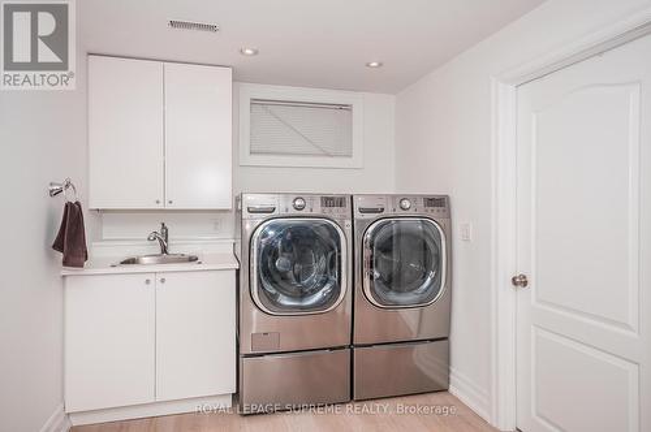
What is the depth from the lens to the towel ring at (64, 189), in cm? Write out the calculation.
Edge pixels: (47, 189), (76, 189)
True size parallel to the image plane: about 15.6 cm
Size in the image = 76 - 47 = 29 px
Focal length: about 370 px
Distance = focal length * true size / size in the image = 370 * 15.6 / 29 = 199.0 cm
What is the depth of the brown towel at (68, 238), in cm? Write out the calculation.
Edge pixels: (66, 202), (74, 267)
True size parallel to the image plane: about 35.1 cm
Size in the image = sqrt((74 - 66)^2 + (267 - 202)^2) = 65 px
Distance = focal length * true size / size in the image = 370 * 35.1 / 65 = 199.8 cm
